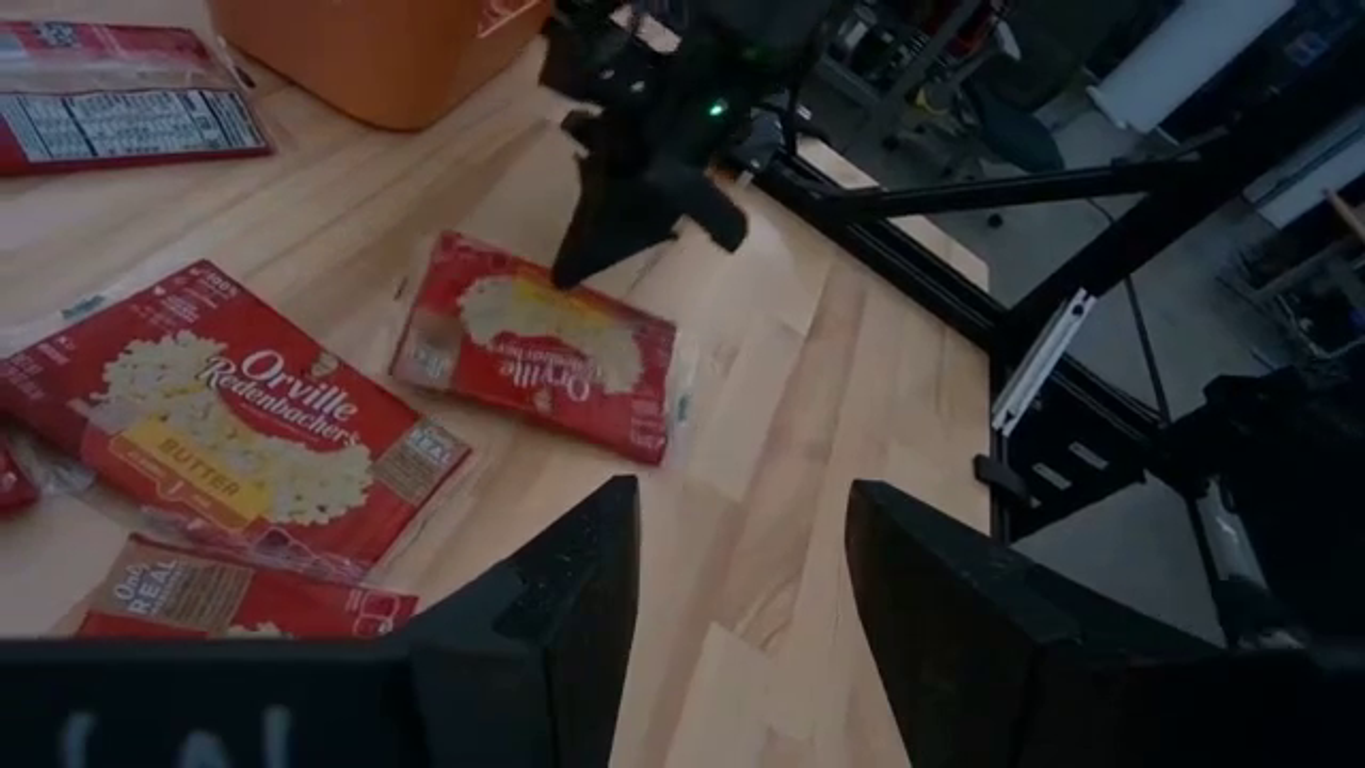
Measure longest side of the pinched bag located at (x=540, y=344). I need it in m. Digits only. -> 0.160
